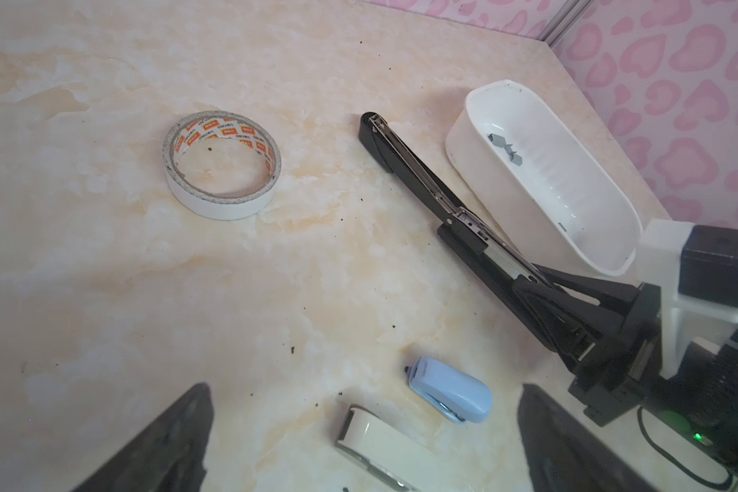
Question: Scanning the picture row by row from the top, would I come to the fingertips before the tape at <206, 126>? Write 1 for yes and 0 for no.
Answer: 0

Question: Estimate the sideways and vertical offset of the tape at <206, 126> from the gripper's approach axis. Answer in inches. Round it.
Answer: 5 in left, 1 in up

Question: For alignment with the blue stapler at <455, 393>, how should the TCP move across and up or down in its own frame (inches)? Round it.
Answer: 3 in right, 5 in down

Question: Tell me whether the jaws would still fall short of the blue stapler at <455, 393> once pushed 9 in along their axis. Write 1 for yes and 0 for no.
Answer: 0

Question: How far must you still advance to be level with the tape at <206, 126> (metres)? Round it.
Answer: approximately 0.23 m

